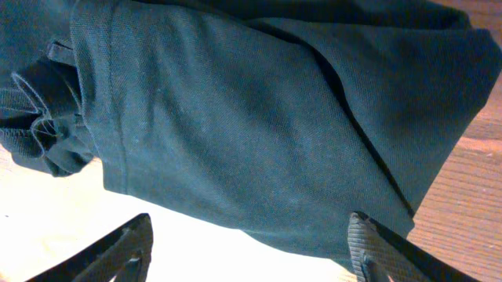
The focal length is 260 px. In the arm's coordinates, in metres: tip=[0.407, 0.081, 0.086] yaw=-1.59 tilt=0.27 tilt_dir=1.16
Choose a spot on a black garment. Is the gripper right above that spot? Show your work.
Black garment: at (271, 113)
Where the gripper would land: (283, 147)
Error right in the picture: about -0.003 m
Error up in the picture: about 0.033 m
Picture right, in the arm's axes = (cos(yaw), sin(yaw)) = (cos(-1.59), sin(-1.59)) = (-0.019, -1.000)
Picture up, in the arm's axes = (-sin(yaw), cos(yaw)) = (1.000, -0.019)
Move = error right * picture right + error up * picture up = -0.003 * (-0.019, -1.000) + 0.033 * (1.000, -0.019) = (0.033, 0.002) m
Goal = tip + move = (0.407, 0.081) + (0.033, 0.002) = (0.440, 0.083) m
Distance to move = sqrt(0.033^2 + 0.002^2) = 0.033 m
Lined up (within 0.02 m)? 0.033 >= 0.02, so no
